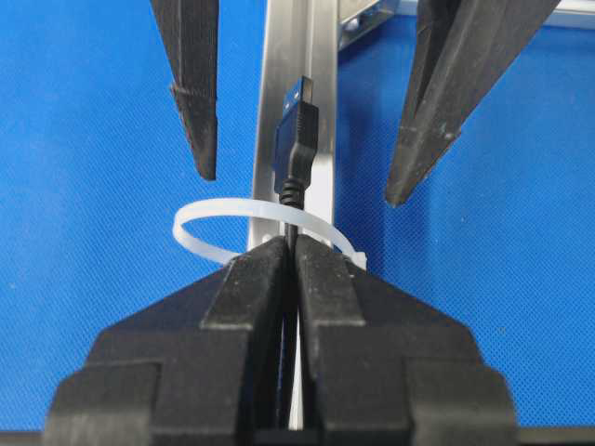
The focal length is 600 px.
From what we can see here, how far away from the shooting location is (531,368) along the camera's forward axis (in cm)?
22.0

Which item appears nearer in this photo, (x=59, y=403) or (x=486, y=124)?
(x=59, y=403)

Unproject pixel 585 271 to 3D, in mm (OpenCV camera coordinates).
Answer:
(114, 16, 237)

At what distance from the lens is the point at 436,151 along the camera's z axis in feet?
0.42

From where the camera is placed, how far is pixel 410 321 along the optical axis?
0.08m

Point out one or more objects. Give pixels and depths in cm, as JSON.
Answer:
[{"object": "plug", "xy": [294, 129], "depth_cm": 16.5}]

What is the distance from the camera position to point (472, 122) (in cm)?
26.2

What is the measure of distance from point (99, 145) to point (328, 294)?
0.580 ft

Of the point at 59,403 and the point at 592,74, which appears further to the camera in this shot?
the point at 592,74

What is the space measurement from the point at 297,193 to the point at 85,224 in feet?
0.35

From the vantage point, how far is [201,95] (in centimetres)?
13.4

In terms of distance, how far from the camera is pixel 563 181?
0.829 feet

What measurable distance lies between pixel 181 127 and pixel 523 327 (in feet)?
0.52

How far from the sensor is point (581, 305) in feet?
0.76

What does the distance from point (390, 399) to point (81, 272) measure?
0.18 metres

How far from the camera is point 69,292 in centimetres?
22.2

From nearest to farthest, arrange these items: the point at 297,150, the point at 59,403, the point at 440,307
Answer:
the point at 59,403
the point at 297,150
the point at 440,307

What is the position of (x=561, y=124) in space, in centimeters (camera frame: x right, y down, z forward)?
(11.7, -4.7, 26.4)
